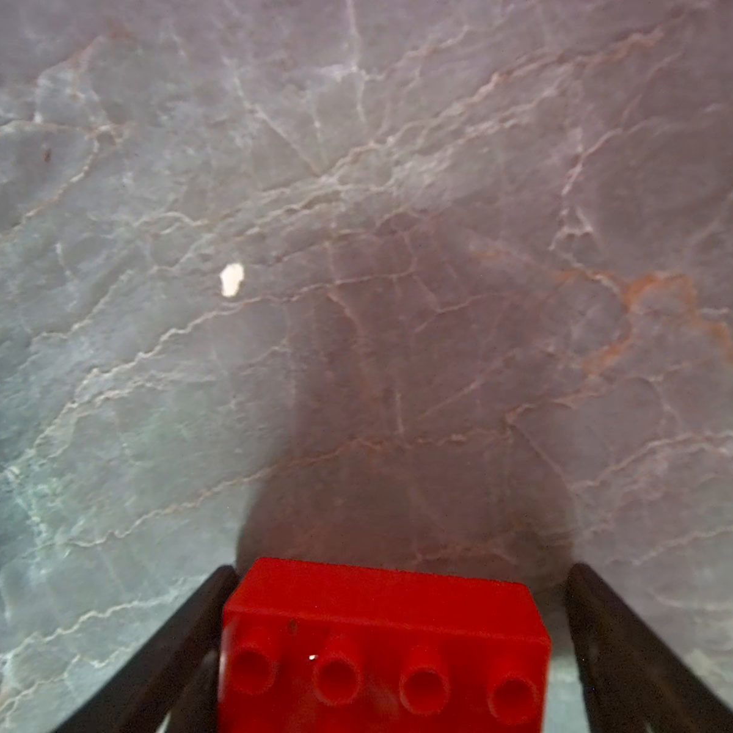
Tell me the sideways distance I'd have to cover to line up with the red lego brick located at (385,640). In cm, please.
Answer: Left by 0.3 centimetres.
How much distance separates the camera from the red lego brick located at (385,640)? In cm, please.
Answer: Approximately 7.5 centimetres.
